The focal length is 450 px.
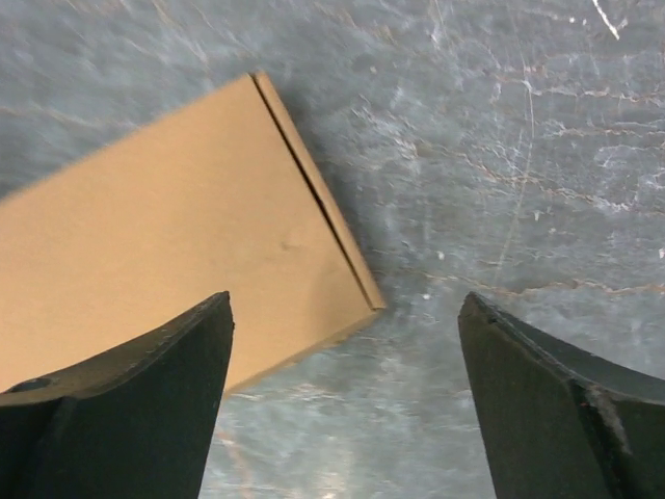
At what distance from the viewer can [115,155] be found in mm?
223

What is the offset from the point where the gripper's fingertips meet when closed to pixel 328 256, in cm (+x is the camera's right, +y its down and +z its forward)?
(-0.6, -1.4, 6.6)

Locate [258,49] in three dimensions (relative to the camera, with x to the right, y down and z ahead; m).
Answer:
(-0.041, -0.111, 0.251)

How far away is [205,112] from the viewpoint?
0.727 ft

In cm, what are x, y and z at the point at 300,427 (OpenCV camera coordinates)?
(-1.7, 9.7, 24.5)

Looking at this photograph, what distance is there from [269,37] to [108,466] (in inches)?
9.23

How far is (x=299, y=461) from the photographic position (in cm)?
24.5

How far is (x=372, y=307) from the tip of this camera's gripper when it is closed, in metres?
0.067

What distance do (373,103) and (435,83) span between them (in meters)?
0.036

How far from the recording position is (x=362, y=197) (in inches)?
9.72

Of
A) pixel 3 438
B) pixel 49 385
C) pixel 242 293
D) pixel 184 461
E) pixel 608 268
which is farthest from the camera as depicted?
pixel 608 268

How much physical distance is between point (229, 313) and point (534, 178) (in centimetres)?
18.5

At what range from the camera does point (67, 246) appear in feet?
0.728

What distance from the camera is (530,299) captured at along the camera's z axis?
0.793 feet

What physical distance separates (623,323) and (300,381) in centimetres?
18.1

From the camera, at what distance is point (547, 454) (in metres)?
0.082

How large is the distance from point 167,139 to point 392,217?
121 millimetres

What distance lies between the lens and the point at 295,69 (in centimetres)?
25.0

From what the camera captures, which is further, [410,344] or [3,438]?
[410,344]

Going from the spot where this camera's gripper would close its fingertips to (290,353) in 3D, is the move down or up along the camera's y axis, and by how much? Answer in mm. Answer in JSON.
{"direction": "down", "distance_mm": 33}

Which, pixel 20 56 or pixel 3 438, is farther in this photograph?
pixel 20 56

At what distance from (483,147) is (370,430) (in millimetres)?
168

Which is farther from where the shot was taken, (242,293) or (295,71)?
(295,71)

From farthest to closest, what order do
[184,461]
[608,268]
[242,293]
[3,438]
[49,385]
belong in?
[608,268]
[242,293]
[184,461]
[49,385]
[3,438]

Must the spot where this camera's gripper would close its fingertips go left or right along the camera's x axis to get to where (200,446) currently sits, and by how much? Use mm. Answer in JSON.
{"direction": "left", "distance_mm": 38}

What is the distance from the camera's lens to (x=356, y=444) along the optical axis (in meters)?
0.244

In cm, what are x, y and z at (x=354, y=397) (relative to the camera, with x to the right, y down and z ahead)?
(1.2, 8.1, 24.5)
